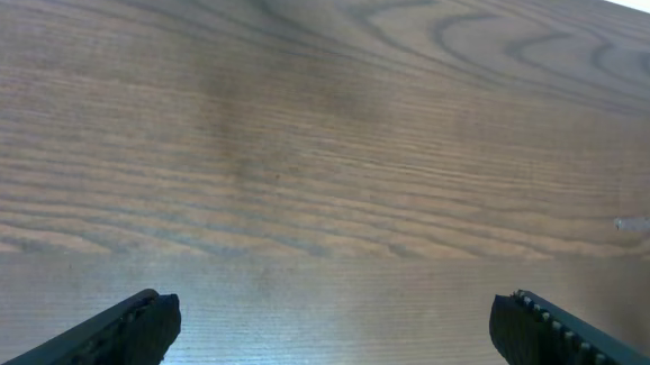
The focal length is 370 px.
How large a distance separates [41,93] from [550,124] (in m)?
0.52

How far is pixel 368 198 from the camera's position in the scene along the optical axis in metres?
0.36

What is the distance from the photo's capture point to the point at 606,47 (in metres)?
0.48

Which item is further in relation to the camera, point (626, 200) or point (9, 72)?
point (626, 200)

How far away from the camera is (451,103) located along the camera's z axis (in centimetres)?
39.7

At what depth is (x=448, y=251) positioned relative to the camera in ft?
1.22

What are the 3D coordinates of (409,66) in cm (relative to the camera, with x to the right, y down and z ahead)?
(9.1, -12.4, 38.8)

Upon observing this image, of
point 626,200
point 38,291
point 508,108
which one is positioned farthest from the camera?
point 626,200

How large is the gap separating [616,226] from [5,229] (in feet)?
2.05

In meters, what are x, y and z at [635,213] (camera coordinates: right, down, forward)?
(0.400, 0.040, 0.452)

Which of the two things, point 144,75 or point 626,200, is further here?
point 626,200

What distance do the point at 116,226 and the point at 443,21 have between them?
15.29 inches

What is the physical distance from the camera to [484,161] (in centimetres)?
39.9

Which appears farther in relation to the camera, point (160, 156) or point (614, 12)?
point (614, 12)

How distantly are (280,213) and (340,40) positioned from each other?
0.607 feet

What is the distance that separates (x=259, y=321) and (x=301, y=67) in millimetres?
237

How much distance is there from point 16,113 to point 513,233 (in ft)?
1.55

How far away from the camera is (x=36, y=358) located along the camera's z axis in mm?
63

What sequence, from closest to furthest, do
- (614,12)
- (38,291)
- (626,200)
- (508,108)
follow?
(38,291), (508,108), (626,200), (614,12)

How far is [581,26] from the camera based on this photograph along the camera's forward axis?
0.47 m

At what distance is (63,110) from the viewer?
11.71 inches

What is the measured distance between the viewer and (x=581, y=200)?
43.0 cm

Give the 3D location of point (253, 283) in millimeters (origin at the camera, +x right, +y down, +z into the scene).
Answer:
(-62, 88, 319)
